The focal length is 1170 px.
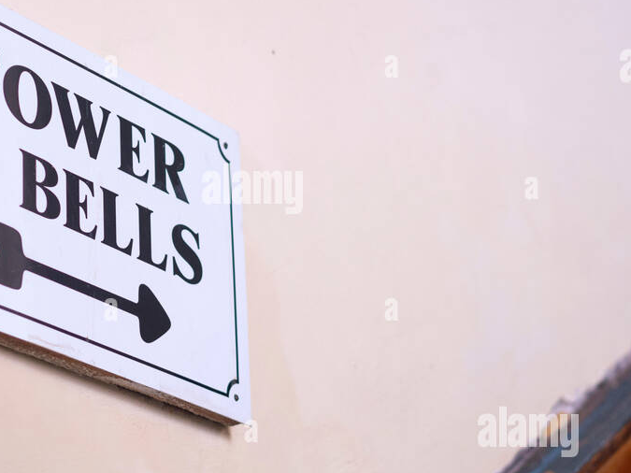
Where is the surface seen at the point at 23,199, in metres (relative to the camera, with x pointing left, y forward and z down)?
(0.20, 0.78, -0.02)

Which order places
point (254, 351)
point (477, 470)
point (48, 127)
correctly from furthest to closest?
point (477, 470), point (254, 351), point (48, 127)

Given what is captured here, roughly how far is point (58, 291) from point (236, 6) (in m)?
0.37

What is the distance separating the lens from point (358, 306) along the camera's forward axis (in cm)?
108

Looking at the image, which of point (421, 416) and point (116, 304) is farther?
point (421, 416)

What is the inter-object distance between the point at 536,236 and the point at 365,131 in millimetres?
277

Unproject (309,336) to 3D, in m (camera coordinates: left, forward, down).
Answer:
(0.01, 1.02, 0.09)

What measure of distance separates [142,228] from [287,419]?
0.22m

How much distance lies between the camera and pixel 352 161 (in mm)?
1116

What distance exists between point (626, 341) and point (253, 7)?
0.62 m

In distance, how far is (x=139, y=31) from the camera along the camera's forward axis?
945 mm

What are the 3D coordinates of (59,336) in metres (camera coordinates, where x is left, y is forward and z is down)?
(0.17, 0.79, 0.07)

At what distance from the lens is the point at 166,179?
0.91 m

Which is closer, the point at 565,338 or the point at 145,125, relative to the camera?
the point at 145,125

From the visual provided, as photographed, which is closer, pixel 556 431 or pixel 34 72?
pixel 34 72

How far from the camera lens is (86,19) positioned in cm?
90

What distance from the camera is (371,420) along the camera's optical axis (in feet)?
3.45

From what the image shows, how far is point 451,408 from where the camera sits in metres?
1.14

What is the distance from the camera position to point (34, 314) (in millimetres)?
772

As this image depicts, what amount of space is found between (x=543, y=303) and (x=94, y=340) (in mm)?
624

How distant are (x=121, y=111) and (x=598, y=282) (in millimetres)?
701

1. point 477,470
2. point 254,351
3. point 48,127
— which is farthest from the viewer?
point 477,470

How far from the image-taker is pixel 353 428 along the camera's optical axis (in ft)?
3.39
